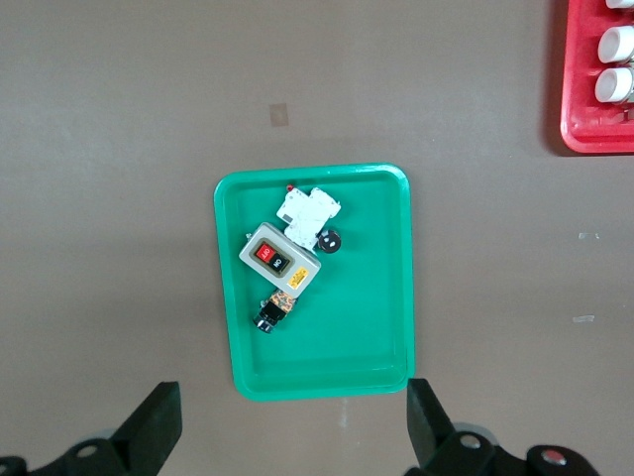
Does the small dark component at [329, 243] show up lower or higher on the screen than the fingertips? higher
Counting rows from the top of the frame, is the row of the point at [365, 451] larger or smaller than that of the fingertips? larger
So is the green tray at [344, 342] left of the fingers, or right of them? right
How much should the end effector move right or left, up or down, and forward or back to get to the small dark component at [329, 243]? 2.2 cm right, 3.1 cm up and 33.9 cm forward
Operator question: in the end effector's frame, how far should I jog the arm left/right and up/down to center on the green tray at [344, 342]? 4.6 cm right and 12.4 cm down
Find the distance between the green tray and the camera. 57.6 cm
